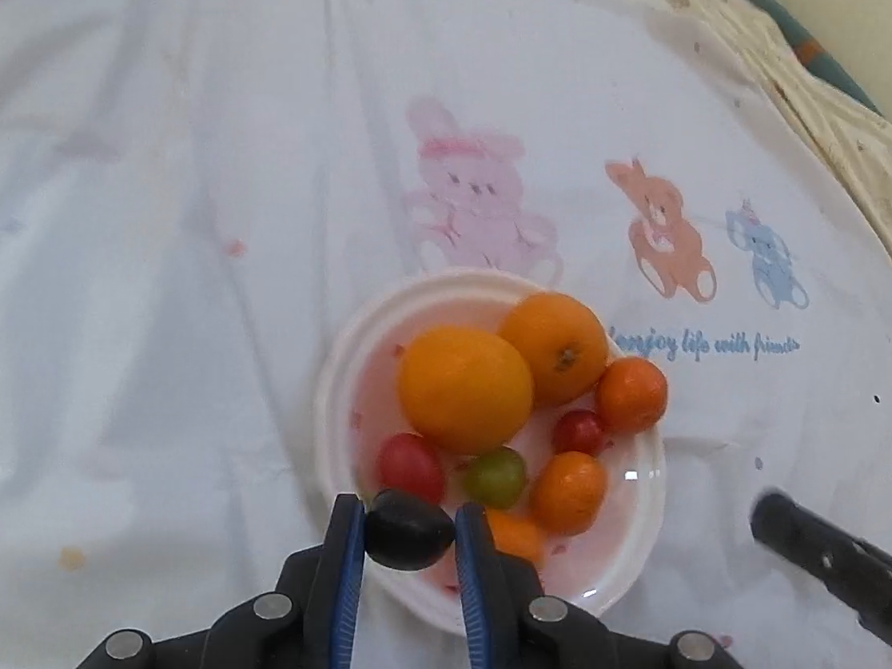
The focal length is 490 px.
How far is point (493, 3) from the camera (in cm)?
41.1
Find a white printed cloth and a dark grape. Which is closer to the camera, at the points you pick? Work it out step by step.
White printed cloth: at (125, 278), depth ≈ 20.6 cm
Dark grape: at (409, 539), depth ≈ 11.7 cm
Comparison: 11.7 < 20.6
Closer to the camera: dark grape
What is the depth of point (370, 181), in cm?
28.3
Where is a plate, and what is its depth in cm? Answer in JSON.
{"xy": [335, 390], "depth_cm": 22.1}
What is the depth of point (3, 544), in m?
0.143
